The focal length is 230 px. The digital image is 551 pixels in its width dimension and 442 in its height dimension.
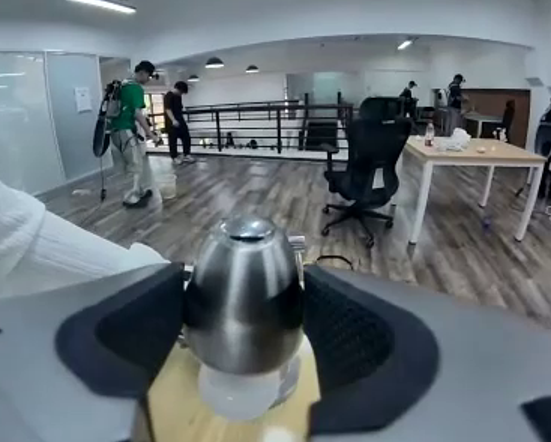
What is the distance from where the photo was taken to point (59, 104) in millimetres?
2477

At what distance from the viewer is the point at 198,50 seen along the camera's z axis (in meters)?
3.350

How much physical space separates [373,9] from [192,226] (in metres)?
4.046

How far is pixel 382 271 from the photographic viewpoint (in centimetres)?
160.6

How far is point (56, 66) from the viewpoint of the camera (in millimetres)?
2155

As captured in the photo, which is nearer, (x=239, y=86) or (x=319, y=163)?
(x=319, y=163)

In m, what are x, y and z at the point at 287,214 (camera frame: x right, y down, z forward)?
(0.122, -0.066, 2.323)

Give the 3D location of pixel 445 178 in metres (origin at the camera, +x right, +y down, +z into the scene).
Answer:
(2.480, -0.478, 2.959)

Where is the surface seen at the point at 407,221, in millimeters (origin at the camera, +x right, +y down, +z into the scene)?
(1259, 55, 2108)

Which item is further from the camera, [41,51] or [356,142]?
[41,51]

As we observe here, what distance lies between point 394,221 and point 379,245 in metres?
0.442

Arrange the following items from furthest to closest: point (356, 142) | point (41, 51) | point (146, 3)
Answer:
point (146, 3), point (41, 51), point (356, 142)

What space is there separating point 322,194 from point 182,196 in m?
1.730

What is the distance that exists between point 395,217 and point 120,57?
5.694 meters

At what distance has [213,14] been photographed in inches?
113.86

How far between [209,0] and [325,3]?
2146 mm

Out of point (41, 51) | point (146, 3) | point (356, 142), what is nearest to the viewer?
point (356, 142)

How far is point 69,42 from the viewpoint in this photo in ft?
7.141

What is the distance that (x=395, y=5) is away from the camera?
233.6 cm

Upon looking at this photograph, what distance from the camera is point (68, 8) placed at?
1.788 metres

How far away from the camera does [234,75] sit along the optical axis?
4.544 meters

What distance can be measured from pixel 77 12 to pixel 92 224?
13.194ft

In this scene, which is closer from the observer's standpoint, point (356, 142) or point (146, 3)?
point (356, 142)
